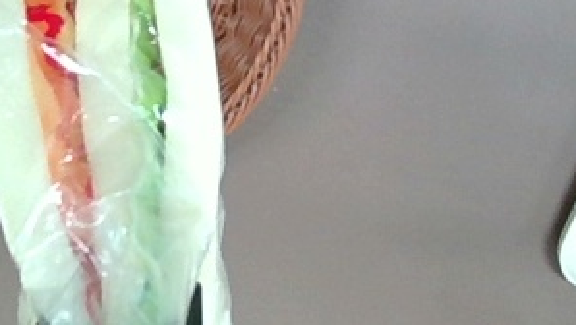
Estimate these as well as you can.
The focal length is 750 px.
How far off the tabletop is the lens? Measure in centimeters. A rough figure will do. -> 48
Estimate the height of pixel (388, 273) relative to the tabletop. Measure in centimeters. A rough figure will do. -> 0
